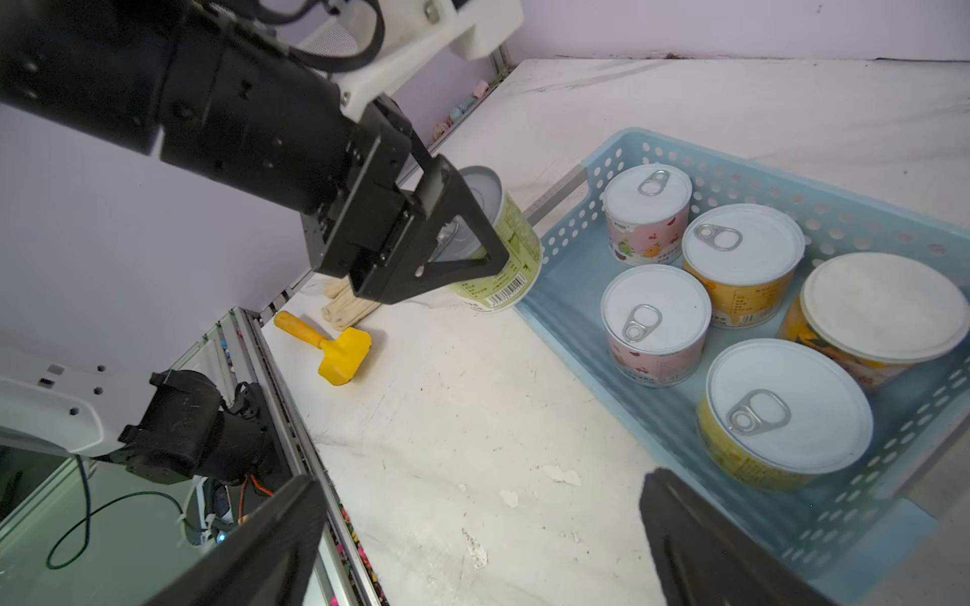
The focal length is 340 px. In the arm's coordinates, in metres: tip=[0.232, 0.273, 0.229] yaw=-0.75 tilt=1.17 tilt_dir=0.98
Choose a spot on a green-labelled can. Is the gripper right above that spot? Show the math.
Green-labelled can: pixel (493, 293)
Going straight down, the gripper lands at: (586, 551)
Error right in the picture: about -0.018 m
Error up in the picture: about 0.123 m
Picture right, in the arm's axes = (cos(yaw), sin(yaw)) = (cos(-0.75), sin(-0.75)) = (0.732, -0.682)
Picture up, in the arm's axes = (-sin(yaw), cos(yaw)) = (0.682, 0.732)
Move = error right * picture right + error up * picture up = -0.018 * (0.732, -0.682) + 0.123 * (0.682, 0.732) = (0.071, 0.102) m
Target = tip + move = (0.232, 0.273) + (0.071, 0.102) = (0.303, 0.375) m
Length of the move = sqrt(0.071^2 + 0.102^2) = 0.124 m
Lined up (within 0.02 m)? 0.124 >= 0.02, so no
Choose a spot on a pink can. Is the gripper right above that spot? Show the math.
Pink can: pixel (648, 194)
Going straight down, the gripper lands at: (586, 551)
Error right in the picture: about 0.114 m
Error up in the picture: about 0.249 m
Picture right, in the arm's axes = (cos(yaw), sin(yaw)) = (cos(-0.75), sin(-0.75)) = (0.732, -0.682)
Picture up, in the arm's axes = (-sin(yaw), cos(yaw)) = (0.682, 0.732)
Move = error right * picture right + error up * picture up = 0.114 * (0.732, -0.682) + 0.249 * (0.682, 0.732) = (0.253, 0.105) m
Target = tip + move = (0.232, 0.273) + (0.253, 0.105) = (0.485, 0.378) m
Length of the move = sqrt(0.253^2 + 0.105^2) = 0.274 m
Lined up (within 0.02 m)? 0.274 >= 0.02, so no
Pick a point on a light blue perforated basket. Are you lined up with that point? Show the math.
Light blue perforated basket: pixel (840, 528)
Going straight down, the gripper lands at: (586, 551)
Error right in the picture: about 0.135 m
Error up in the picture: about 0.002 m
Picture right, in the arm's axes = (cos(yaw), sin(yaw)) = (cos(-0.75), sin(-0.75)) = (0.732, -0.682)
Picture up, in the arm's axes = (-sin(yaw), cos(yaw)) = (0.682, 0.732)
Move = error right * picture right + error up * picture up = 0.135 * (0.732, -0.682) + 0.002 * (0.682, 0.732) = (0.100, -0.091) m
Target = tip + move = (0.232, 0.273) + (0.100, -0.091) = (0.332, 0.182) m
Length of the move = sqrt(0.100^2 + (-0.091)^2) = 0.135 m
Lined up (within 0.02 m)? 0.135 >= 0.02, so no
